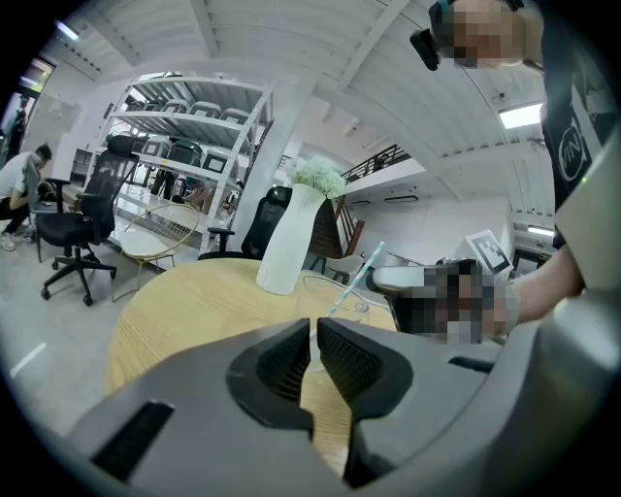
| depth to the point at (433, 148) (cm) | 176 |
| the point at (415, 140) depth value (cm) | 174 |
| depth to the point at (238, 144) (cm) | 91 |
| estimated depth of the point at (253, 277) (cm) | 35 |
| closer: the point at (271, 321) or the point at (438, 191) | point at (271, 321) |
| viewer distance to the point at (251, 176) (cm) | 139 |
